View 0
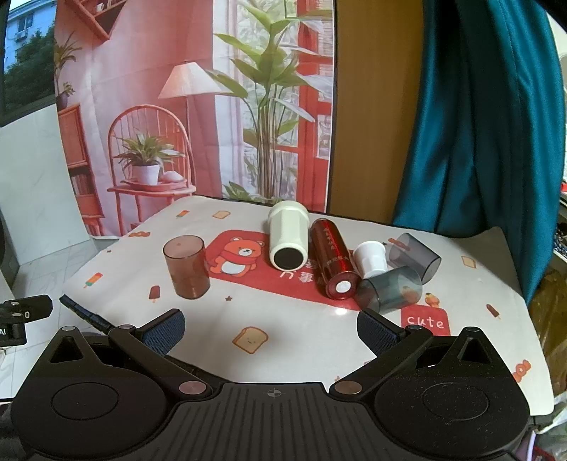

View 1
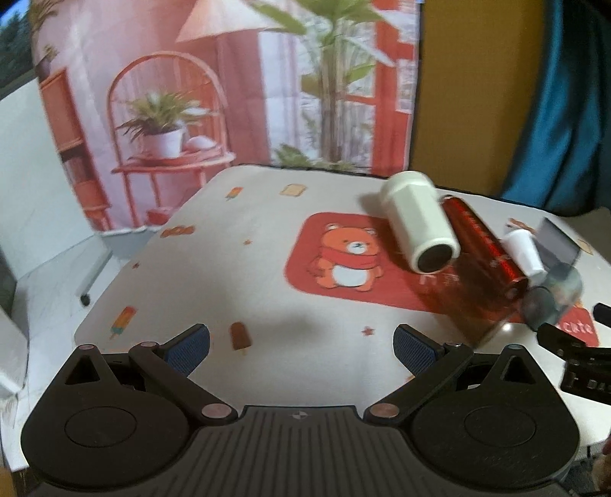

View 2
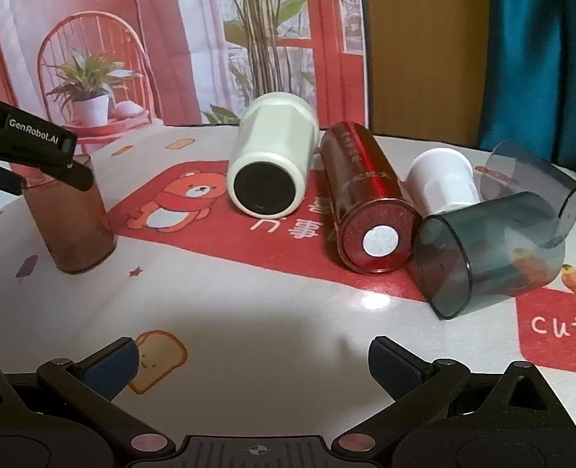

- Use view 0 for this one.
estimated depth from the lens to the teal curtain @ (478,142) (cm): 38.0
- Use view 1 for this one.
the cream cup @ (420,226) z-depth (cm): 32.0
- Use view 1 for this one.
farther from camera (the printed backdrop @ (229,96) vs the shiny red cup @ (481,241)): printed backdrop
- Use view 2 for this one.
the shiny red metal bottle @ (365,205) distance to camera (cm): 21.6
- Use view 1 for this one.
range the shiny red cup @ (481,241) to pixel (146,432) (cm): 38.5
